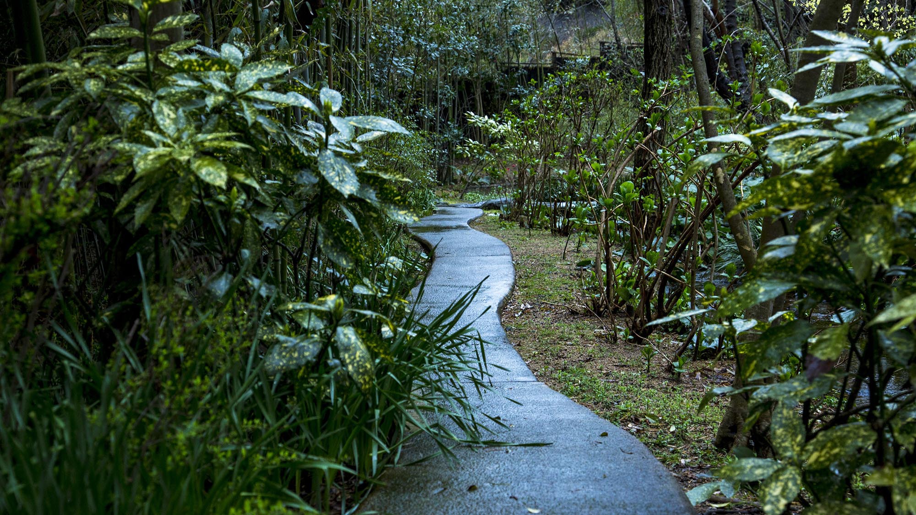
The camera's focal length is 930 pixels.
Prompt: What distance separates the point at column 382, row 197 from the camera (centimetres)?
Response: 181.1 centimetres

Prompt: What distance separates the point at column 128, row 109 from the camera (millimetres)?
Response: 1613 millimetres

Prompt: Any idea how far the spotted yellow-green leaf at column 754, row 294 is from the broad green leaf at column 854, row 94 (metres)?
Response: 0.343 metres

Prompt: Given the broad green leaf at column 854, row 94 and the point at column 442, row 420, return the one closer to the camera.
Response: the broad green leaf at column 854, row 94

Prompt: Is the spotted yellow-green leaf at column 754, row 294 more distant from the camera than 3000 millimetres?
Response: no

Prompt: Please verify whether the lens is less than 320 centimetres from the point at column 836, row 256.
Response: yes

